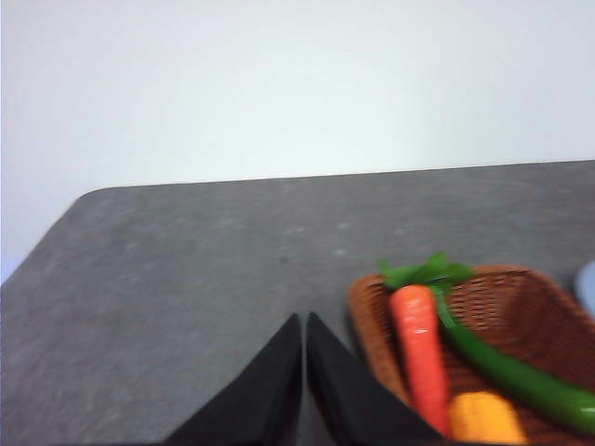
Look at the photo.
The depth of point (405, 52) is 73.0 centimeters.
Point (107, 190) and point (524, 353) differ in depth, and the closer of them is point (524, 353).
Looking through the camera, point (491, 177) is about 80.1 centimeters away.
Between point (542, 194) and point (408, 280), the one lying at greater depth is point (542, 194).
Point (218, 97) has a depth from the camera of 73.1 centimeters.
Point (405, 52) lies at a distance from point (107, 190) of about 58.9 centimeters.
